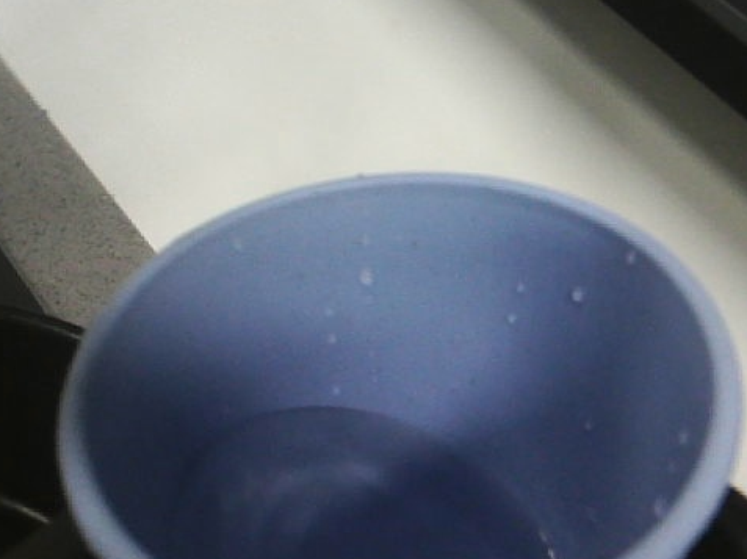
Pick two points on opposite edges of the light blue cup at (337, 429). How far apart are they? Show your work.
Physical size ≈ 8.3 cm
Opposite edges: (60, 429), (739, 429)
Size in the image = 739 - 60 = 679 px
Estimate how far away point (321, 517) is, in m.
0.14
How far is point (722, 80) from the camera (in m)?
0.27
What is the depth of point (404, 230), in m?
0.12
